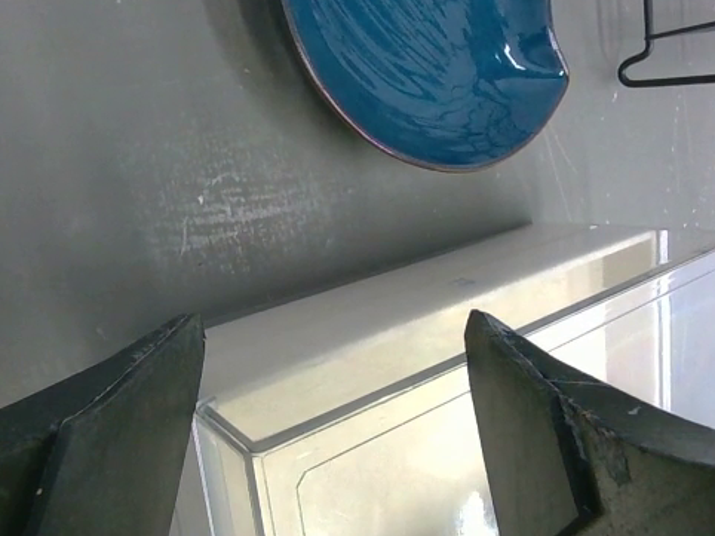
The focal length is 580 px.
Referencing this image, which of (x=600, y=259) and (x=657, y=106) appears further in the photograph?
(x=657, y=106)

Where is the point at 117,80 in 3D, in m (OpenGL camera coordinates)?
(-0.080, 0.062, -0.187)

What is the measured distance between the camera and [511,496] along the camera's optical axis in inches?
4.48

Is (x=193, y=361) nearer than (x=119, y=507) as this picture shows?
No

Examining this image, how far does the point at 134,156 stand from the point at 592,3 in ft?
0.924

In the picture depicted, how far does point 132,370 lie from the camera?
0.336ft

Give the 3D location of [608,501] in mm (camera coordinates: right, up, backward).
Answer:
(31, -29, -74)

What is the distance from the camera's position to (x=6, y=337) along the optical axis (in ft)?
0.578

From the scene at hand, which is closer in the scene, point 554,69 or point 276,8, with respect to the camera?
point 276,8

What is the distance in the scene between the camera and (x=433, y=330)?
0.210 m

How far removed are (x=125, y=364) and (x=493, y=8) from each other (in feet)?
0.768

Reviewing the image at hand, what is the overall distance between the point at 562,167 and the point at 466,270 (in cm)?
12.7

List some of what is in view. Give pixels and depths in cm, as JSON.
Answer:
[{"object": "blue pouch", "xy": [417, 17], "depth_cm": 24.7}]

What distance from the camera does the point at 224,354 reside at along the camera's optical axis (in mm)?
188

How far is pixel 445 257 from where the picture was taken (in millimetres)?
274

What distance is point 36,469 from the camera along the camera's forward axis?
0.219 ft

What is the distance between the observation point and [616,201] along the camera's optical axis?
1.227 ft

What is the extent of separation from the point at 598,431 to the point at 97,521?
0.072 m
